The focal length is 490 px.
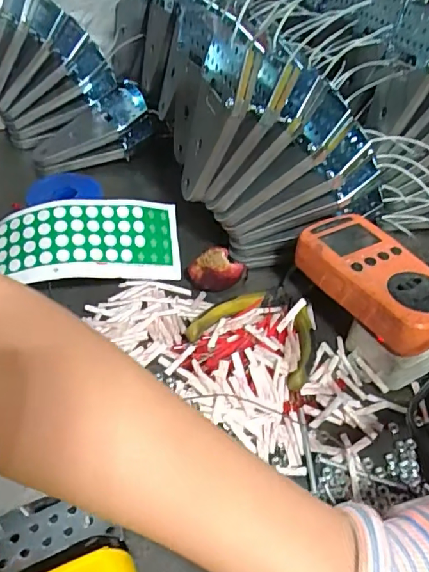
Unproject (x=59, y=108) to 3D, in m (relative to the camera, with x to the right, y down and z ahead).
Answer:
(-0.191, -0.219, 0.602)

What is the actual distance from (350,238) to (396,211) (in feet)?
0.402

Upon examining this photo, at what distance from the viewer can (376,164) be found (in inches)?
16.69

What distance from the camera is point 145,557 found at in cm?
28.0

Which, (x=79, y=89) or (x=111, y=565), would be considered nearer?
(x=111, y=565)

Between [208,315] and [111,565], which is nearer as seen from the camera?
[111,565]

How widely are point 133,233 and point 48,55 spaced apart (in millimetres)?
265

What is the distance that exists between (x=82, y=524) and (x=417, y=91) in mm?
397

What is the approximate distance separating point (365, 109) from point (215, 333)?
26.4cm

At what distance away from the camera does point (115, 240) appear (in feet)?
1.359

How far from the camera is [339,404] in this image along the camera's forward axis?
0.348m

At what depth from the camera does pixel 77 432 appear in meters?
0.187

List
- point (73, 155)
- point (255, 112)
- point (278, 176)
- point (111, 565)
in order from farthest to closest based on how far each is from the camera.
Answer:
1. point (73, 155)
2. point (278, 176)
3. point (255, 112)
4. point (111, 565)

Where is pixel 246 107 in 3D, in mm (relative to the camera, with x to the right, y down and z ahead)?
(23, -127, 347)

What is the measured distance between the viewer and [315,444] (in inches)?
13.07

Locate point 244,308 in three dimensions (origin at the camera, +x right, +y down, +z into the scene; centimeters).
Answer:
(2.5, 1.8, 40.7)

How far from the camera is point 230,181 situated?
406 mm

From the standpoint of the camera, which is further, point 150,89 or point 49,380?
point 150,89

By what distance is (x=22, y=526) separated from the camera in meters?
0.263

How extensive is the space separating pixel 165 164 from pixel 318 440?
361mm

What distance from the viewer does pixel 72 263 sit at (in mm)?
389

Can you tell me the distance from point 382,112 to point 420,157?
0.056 metres

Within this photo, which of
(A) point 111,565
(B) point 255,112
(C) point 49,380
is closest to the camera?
(C) point 49,380
